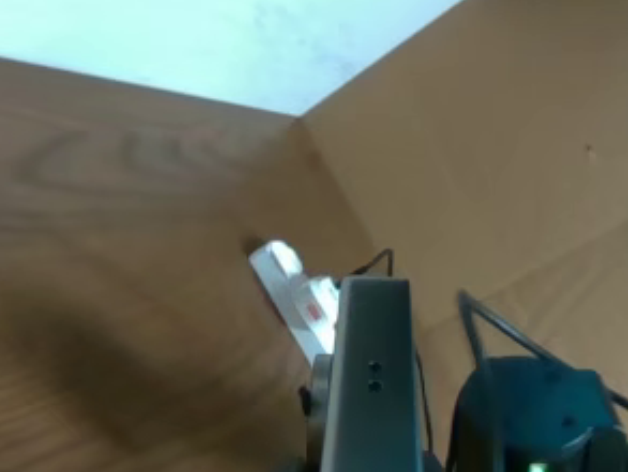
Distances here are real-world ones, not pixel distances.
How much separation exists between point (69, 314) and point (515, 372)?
0.301 m

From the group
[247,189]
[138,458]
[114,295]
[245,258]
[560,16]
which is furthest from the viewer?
[560,16]

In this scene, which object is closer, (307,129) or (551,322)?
(551,322)

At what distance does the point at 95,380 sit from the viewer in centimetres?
46.1

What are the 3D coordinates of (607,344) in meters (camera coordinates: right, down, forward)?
(0.437, 0.161, 1.006)

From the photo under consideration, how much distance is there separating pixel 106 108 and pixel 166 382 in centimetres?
28.1

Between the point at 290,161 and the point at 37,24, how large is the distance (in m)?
0.504

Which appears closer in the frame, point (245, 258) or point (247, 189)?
point (245, 258)

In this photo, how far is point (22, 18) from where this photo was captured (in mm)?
541

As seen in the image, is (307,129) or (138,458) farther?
(307,129)

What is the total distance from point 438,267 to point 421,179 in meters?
0.143

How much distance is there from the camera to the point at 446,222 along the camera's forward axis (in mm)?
1090

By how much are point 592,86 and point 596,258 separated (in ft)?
0.817

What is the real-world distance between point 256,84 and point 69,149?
15.72 inches

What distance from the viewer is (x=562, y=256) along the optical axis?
1.020 metres

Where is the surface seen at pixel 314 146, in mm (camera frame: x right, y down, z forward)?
(2, -146, 1157)

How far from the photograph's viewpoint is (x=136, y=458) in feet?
1.485

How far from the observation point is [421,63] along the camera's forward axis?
107.8 cm

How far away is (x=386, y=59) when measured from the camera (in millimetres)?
1103

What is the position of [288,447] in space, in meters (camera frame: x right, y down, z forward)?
(-0.022, 0.184, 0.607)

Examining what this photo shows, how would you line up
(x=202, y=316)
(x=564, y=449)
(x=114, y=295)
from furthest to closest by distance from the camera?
(x=202, y=316)
(x=114, y=295)
(x=564, y=449)

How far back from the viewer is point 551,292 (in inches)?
40.67

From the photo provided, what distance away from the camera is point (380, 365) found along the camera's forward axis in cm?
9.3
